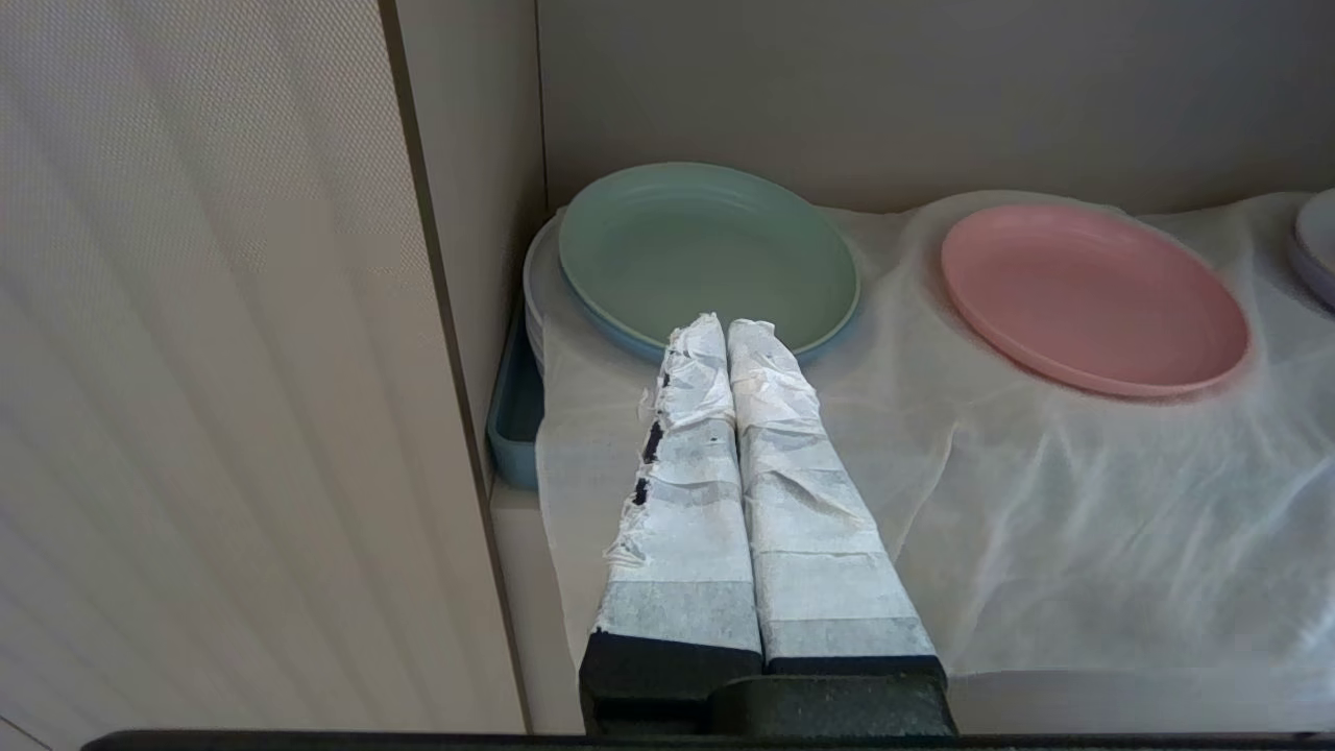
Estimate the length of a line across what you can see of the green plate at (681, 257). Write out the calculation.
Real size ≈ 19.6 cm
Opposite edges: (559, 255), (852, 260)
Size in pixels = √((852 − 559)² + (260 − 255)²) = 293 px
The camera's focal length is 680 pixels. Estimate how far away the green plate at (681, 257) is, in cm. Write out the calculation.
Distance = focal length × real size ÷ size in pixels = 680 × 19.6 ÷ 293 = 45.5 cm
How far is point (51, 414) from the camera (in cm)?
31.2
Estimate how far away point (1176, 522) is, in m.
0.425
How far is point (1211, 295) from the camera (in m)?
0.463
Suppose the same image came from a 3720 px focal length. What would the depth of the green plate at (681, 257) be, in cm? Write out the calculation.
Distance = focal length × real size ÷ size in pixels = 3720 × 19.6 ÷ 293 = 248.8 cm
